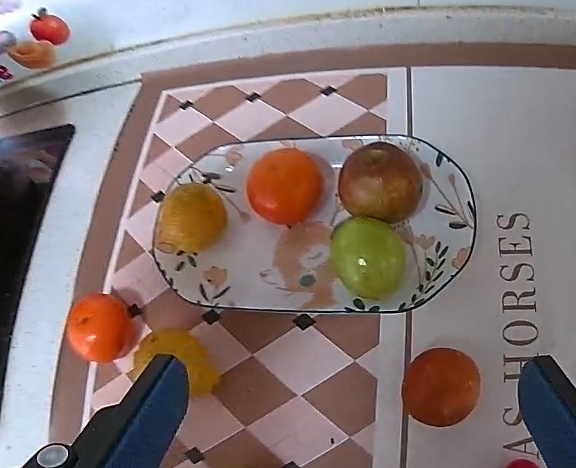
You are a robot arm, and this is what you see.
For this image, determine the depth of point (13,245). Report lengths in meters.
Approximately 0.497 m
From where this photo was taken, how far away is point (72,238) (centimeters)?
Approximately 47.9 cm
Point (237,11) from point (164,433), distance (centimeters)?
Approximately 46.7 cm
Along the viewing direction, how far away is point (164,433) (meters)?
Approximately 0.099 m
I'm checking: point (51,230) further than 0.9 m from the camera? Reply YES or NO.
NO
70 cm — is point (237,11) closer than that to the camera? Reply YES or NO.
YES
